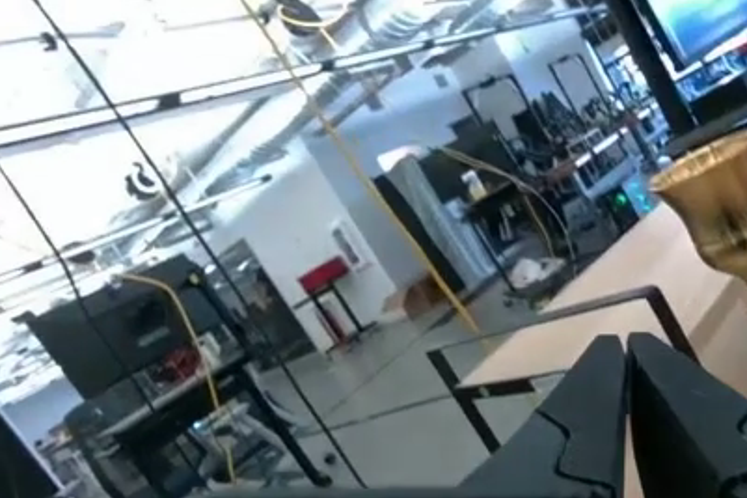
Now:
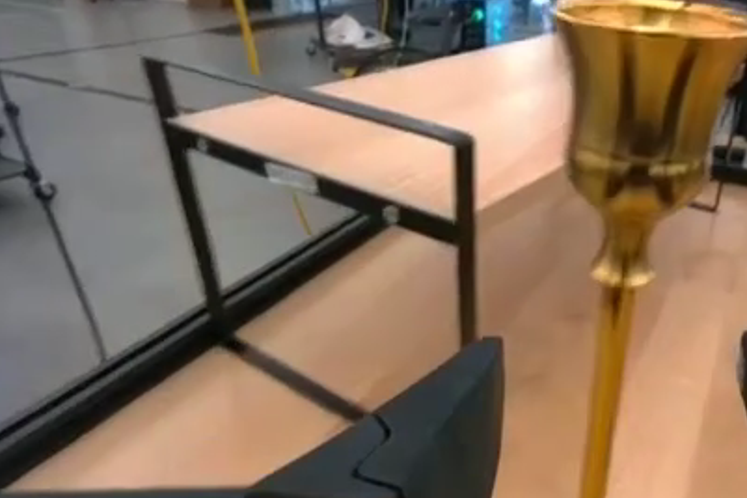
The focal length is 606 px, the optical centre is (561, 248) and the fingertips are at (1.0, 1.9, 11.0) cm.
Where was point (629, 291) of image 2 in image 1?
out of view
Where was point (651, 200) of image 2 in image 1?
out of view
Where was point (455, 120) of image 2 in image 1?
[642, 281]
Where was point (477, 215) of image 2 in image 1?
[689, 339]
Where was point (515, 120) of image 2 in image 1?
[686, 258]
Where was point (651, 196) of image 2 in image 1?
out of view
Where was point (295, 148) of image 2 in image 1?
[545, 359]
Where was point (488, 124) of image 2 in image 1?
[667, 270]
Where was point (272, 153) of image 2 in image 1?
[533, 371]
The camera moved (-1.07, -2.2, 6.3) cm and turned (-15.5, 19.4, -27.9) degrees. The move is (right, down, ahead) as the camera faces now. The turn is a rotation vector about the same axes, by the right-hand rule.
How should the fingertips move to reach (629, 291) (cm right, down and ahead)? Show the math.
In image 1: out of view, so can't triangulate
Depth ≈ 10.1 cm
Right of the camera = (x - centre x) * depth / focal length = (629 - 561) * 10.1 / 606 = 1.1 cm
Down from the camera = (y - centre y) * depth / focal length = (291 - 248) * 10.1 / 606 = 0.7 cm
From the fingertips = (right, down, depth) - fingertips = (1.1, 0.7, 10.1) - (1.0, 1.9, 11.0) = (0.1, -1.2, -0.9) cm
Between the fingers? maybe
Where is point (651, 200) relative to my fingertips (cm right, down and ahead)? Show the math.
In image 1: out of view, so can't triangulate
Depth ≈ 9.1 cm
Right of the camera = (x - centre x) * depth / focal length = (651 - 561) * 9.1 / 606 = 1.4 cm
Down from the camera = (y - centre y) * depth / focal length = (200 - 248) * 9.1 / 606 = -0.7 cm
From the fingertips = (right, down, depth) - fingertips = (1.4, -0.7, 9.1) - (1.0, 1.9, 11.0) = (0.4, -2.6, -1.9) cm
Between the fingers? no
